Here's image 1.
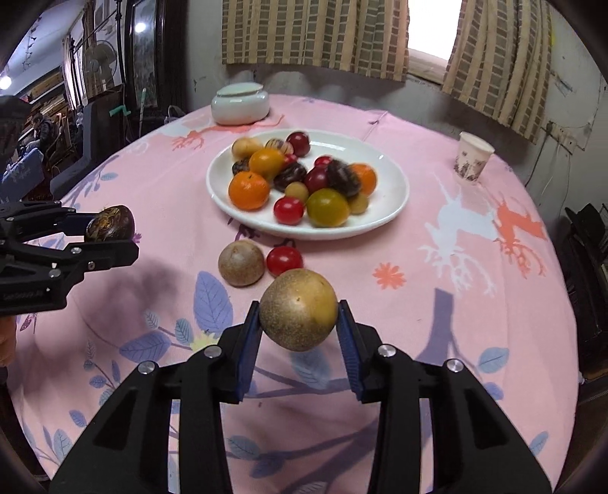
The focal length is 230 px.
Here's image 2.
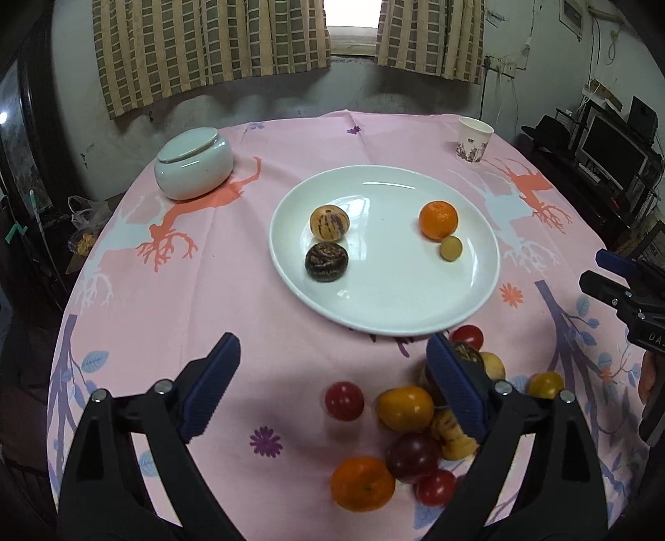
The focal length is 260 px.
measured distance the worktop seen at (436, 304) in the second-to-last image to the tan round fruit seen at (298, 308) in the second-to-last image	16.2 centimeters
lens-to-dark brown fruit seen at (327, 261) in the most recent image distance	23.8 centimeters
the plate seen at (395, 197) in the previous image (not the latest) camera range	26.6 centimeters
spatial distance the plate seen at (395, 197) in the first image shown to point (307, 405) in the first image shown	24.3 centimeters
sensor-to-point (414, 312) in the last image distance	22.7 centimeters
